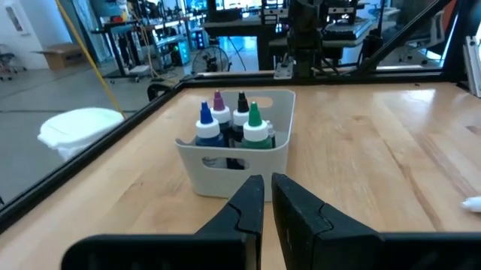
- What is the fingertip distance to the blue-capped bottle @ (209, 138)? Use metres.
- 0.180 metres
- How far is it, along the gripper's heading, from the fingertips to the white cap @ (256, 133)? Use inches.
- 5.9 inches
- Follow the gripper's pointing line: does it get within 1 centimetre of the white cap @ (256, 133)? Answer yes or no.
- no
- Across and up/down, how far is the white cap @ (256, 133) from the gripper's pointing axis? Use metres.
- right: 0.004 metres, down: 0.030 metres
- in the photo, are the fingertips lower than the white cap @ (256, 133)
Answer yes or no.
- yes
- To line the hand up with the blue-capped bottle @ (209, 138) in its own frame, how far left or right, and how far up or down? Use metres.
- left: 0.049 metres, down: 0.042 metres
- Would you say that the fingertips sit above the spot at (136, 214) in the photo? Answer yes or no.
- yes
